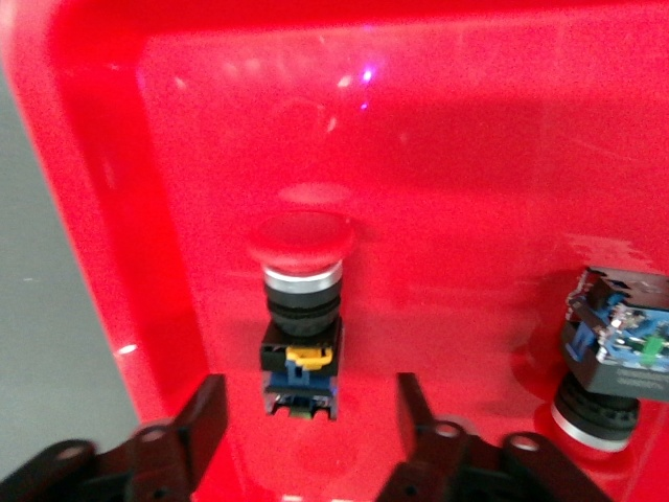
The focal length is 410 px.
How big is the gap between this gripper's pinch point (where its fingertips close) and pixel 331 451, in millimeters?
76

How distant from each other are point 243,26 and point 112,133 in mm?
58

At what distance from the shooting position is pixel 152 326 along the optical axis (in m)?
0.168

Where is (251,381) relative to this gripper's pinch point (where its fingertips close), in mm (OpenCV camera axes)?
(-34, 2, 41)

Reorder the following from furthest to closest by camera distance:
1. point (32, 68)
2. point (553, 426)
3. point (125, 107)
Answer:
point (553, 426), point (125, 107), point (32, 68)

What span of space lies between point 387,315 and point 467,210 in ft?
0.188

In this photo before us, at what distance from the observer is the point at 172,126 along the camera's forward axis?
149mm

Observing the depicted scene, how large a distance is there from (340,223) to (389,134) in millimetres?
38

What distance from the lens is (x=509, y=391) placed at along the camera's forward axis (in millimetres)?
192

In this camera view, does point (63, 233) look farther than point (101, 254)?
Yes

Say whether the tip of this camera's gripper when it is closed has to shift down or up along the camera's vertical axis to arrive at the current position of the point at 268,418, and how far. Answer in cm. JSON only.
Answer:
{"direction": "down", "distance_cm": 2.5}

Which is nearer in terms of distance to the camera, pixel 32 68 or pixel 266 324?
pixel 32 68

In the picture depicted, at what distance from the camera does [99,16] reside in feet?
0.393

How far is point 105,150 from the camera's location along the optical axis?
13.7cm

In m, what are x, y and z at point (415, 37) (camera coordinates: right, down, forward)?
(0.025, -0.070, 0.128)

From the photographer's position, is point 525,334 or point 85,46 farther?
point 525,334

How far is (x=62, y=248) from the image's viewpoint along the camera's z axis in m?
0.178

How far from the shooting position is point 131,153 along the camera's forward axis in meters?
0.146

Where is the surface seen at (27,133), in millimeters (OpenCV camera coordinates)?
(-120, -47, 155)

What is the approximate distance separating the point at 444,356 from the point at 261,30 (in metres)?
0.151

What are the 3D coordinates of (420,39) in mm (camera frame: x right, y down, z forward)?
(26, -69, 128)

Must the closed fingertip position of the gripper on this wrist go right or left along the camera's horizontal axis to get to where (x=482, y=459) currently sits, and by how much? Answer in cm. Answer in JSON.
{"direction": "right", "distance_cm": 4.8}

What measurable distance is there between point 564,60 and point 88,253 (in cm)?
17.5

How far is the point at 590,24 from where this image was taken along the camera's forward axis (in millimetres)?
123

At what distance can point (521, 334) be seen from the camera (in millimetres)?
177

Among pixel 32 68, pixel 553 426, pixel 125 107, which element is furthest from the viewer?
pixel 553 426

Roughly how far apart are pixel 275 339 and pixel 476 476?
79 millimetres
